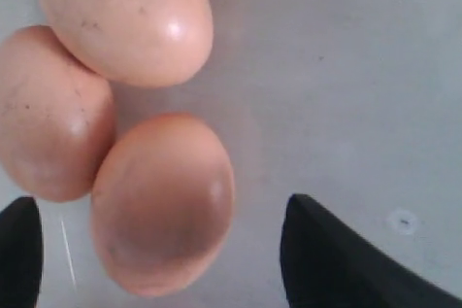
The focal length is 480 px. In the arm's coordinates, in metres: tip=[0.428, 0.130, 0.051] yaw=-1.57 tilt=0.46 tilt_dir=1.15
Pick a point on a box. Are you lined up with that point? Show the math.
Box: pixel (357, 83)
Going straight down, the gripper lands at: (172, 216)
Gap right in the picture ≈ 0.041 m
Gap up in the picture ≈ 0.034 m
Picture right, in the arm's axes = (cos(yaw), sin(yaw)) = (cos(-1.57), sin(-1.57)) = (0.001, -1.000)
Picture up, in the arm's axes = (-sin(yaw), cos(yaw)) = (1.000, 0.001)
Move = gap right · picture right + gap up · picture up = 0.041 · (0.001, -1.000) + 0.034 · (1.000, 0.001) = (0.034, -0.041) m
New position = tip + move = (0.428, 0.130) + (0.034, -0.041) = (0.462, 0.089) m
Length of the move = √(0.034² + (-0.041)²) = 0.053 m
Lined up (within 0.02 m)? 0.053 ≥ 0.02, so no
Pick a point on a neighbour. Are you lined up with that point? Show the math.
Neighbour: pixel (46, 113)
Going straight down, the gripper lands at: (172, 216)
Gap right in the picture ≈ -0.043 m
Gap up in the picture ≈ 0.023 m
Picture right, in the arm's axes = (cos(yaw), sin(yaw)) = (cos(-1.57), sin(-1.57)) = (0.001, -1.000)
Picture up, in the arm's axes = (-sin(yaw), cos(yaw)) = (1.000, 0.001)
Move = gap right · picture right + gap up · picture up = -0.043 · (0.001, -1.000) + 0.023 · (1.000, 0.001) = (0.023, 0.043) m
New position = tip + move = (0.428, 0.130) + (0.023, 0.043) = (0.451, 0.173) m
Length of the move = √(0.023² + 0.043²) = 0.049 m
Lined up (within 0.02 m)? 0.049 ≥ 0.02, so no
